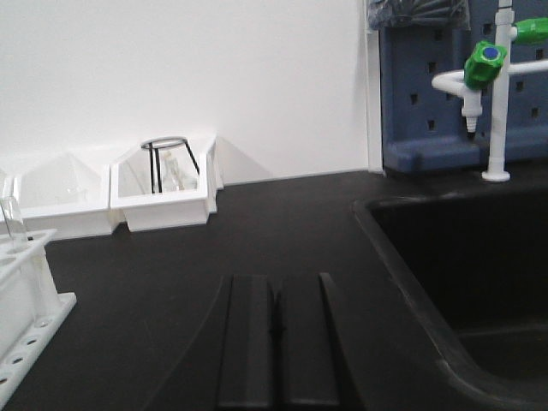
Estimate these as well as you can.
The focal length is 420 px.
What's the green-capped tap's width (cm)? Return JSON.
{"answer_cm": 3.9}
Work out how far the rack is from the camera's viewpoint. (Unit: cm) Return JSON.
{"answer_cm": 42.9}
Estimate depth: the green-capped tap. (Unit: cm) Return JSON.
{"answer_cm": 51.3}
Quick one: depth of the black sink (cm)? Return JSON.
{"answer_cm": 75.4}
